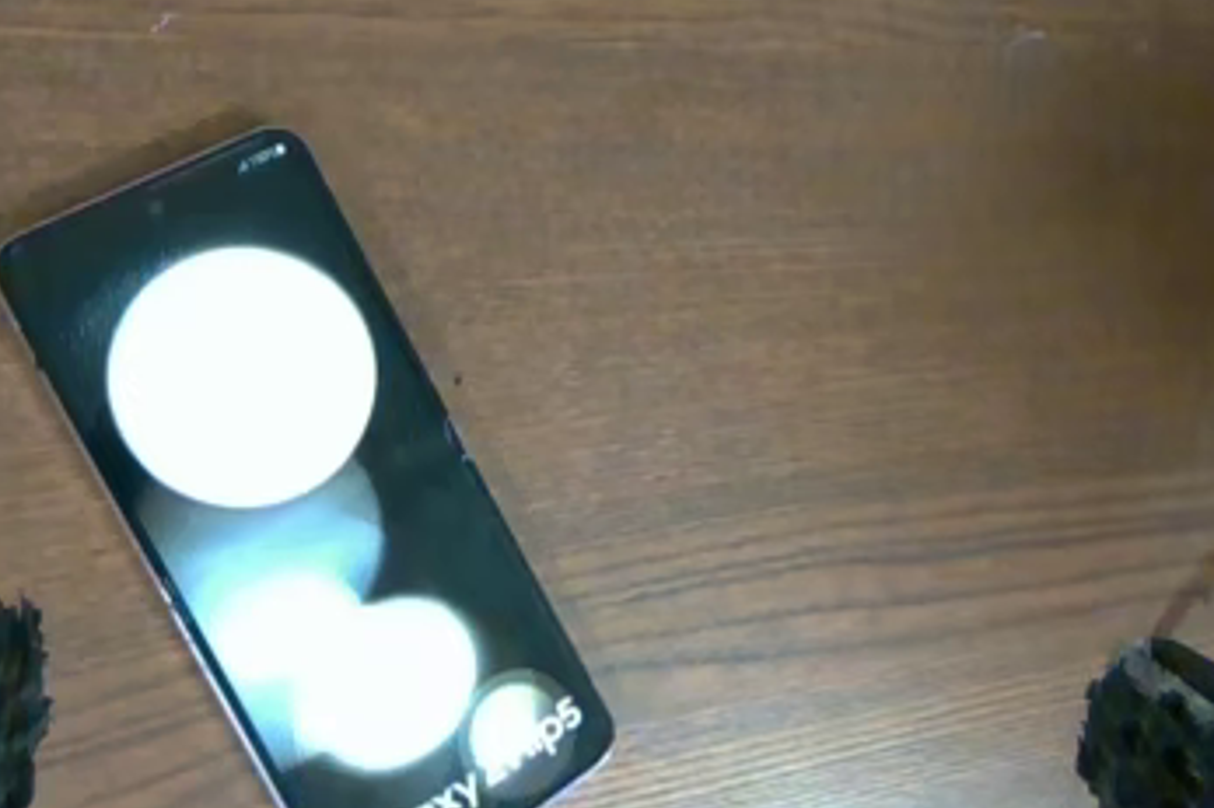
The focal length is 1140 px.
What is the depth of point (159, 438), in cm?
23.9
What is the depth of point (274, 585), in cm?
24.3
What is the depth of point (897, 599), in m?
0.30
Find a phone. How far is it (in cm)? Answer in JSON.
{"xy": [194, 299], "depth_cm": 24.5}
